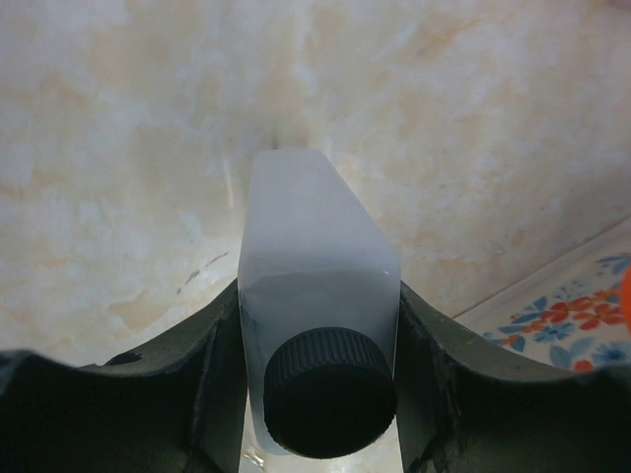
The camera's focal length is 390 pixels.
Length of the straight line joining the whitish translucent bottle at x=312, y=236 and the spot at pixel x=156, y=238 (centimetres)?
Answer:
19.7 centimetres
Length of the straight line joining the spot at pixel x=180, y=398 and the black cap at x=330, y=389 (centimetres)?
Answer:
4.1 centimetres
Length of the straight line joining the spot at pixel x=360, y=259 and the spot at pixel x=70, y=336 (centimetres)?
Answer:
25.9 centimetres
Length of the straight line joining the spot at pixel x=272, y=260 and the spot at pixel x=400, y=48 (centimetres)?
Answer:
25.4 centimetres
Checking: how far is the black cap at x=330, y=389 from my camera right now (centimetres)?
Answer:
9.8 centimetres
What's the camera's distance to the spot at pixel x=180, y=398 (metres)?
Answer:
0.070 metres
